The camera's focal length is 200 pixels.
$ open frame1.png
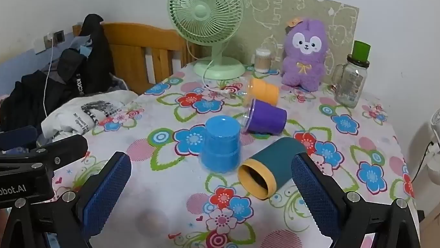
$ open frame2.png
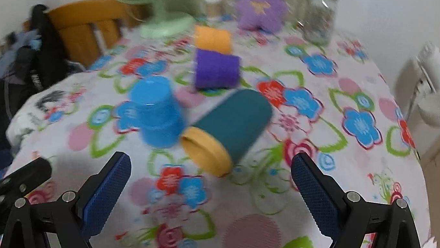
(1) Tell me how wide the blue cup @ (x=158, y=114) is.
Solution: Approx. 5.7 cm
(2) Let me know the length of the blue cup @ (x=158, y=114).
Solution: Approx. 9.1 cm
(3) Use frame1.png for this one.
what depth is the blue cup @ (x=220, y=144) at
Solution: Approx. 27.8 cm
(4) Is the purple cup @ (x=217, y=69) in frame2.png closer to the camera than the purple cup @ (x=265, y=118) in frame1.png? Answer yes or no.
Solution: Yes
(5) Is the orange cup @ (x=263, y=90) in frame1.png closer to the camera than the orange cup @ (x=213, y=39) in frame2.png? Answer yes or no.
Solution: No
